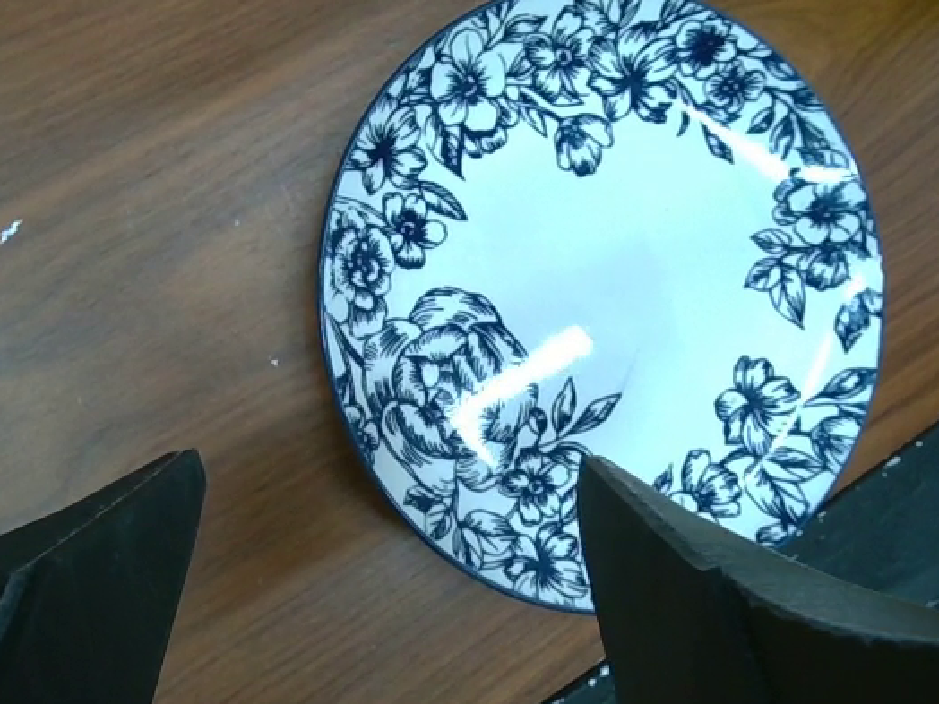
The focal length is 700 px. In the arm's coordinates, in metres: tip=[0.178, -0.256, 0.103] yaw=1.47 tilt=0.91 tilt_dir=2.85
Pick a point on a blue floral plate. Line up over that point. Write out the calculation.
Blue floral plate: at (603, 246)
Where the gripper would land: (334, 446)
Gap right in the picture ~ 0.096 m
Gap up in the picture ~ 0.071 m
Picture right, in the arm's axes = (cos(yaw), sin(yaw)) = (cos(1.47), sin(1.47)) = (0.101, 0.995)
Picture up, in the arm's axes = (-sin(yaw), cos(yaw)) = (-0.995, 0.101)
Move = gap right * picture right + gap up * picture up = 0.096 * (0.101, 0.995) + 0.071 * (-0.995, 0.101) = (-0.061, 0.103) m
New position = tip + move = (0.178, -0.256) + (-0.061, 0.103) = (0.117, -0.153) m
Distance to move = sqrt((-0.061)**2 + 0.103**2) = 0.120 m
Lined up before the move (within 0.02 m)? 0.120 >= 0.02, so no
